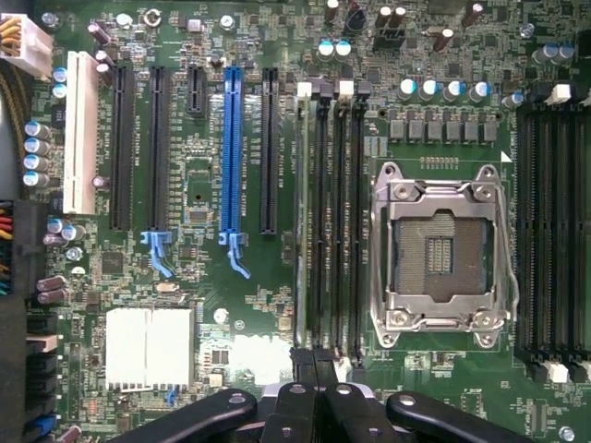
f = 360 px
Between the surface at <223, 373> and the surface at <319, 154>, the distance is 133 mm.
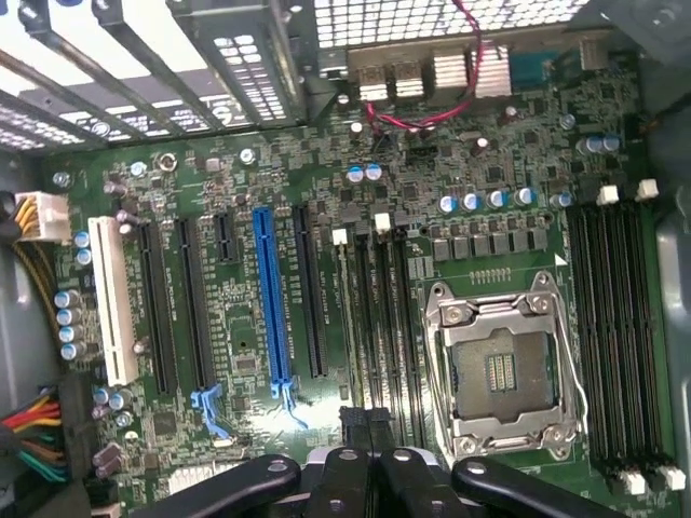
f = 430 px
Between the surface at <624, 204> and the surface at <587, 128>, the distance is 46 mm.
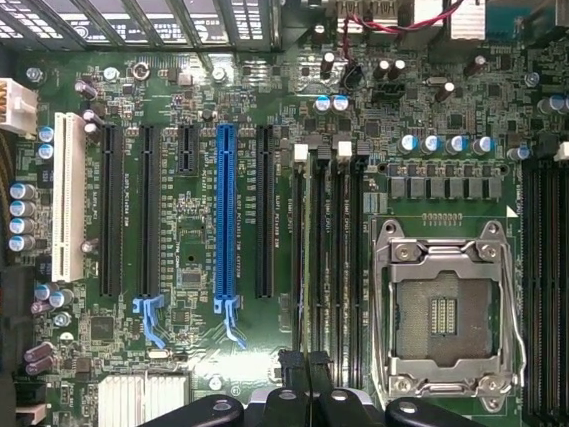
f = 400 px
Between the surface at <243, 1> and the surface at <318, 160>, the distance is 78 mm.
